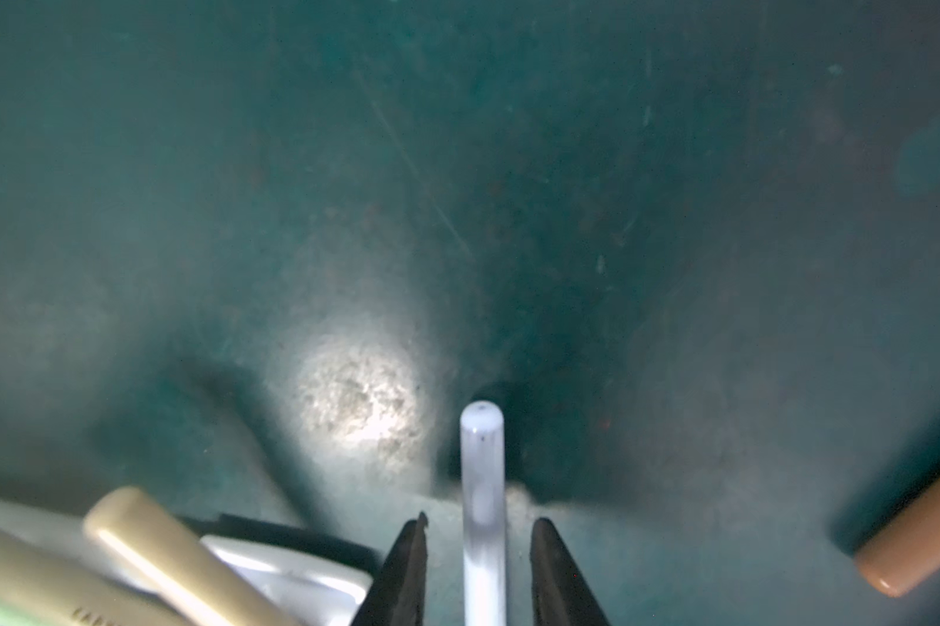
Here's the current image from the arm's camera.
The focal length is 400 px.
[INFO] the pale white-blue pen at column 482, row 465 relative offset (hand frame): 0.1 inches to the right, 0.6 inches up, 0.3 inches forward
